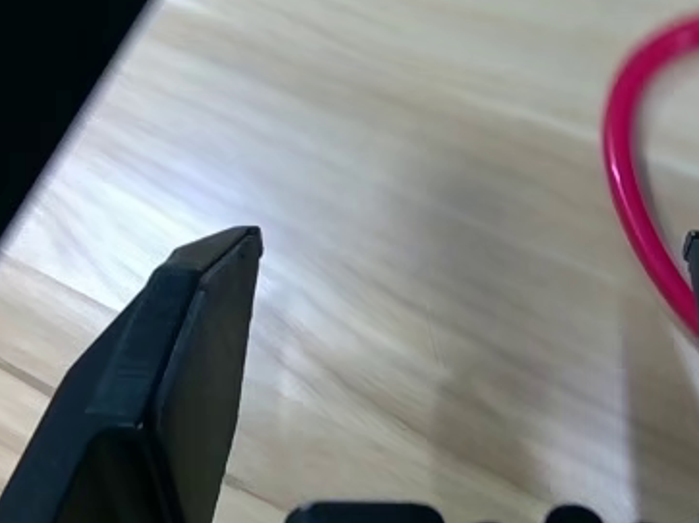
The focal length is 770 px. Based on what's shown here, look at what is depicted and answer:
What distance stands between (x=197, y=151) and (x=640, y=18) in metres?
0.11

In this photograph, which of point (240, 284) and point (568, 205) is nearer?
point (240, 284)

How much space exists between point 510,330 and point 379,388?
1.13 inches

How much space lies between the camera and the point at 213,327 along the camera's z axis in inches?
4.21

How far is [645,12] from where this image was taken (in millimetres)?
163

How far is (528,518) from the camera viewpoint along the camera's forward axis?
0.14 metres

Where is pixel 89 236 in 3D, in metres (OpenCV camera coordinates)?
(-0.061, -0.006, 0.188)

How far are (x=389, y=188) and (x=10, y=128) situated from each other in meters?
0.39

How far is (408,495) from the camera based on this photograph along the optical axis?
0.15 m

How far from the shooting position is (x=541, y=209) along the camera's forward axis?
0.516 ft

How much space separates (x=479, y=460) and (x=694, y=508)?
3.9cm

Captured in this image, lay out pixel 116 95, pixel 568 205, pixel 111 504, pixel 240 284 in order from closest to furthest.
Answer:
pixel 111 504
pixel 240 284
pixel 568 205
pixel 116 95

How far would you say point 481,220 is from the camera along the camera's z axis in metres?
0.16

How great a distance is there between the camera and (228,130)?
0.19 m

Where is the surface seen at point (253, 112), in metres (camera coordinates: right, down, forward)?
(-0.023, -0.036, 0.185)

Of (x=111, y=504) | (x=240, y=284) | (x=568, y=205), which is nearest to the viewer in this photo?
(x=111, y=504)

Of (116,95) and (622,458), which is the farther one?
(116,95)

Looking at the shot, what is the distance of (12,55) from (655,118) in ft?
1.38

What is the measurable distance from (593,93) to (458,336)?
6.1 cm

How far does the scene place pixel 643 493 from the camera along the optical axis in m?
0.14

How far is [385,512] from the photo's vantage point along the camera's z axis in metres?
0.06

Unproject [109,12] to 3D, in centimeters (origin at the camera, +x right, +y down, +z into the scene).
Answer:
(-15.9, -16.6, 51.7)

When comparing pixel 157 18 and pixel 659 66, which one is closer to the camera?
pixel 659 66
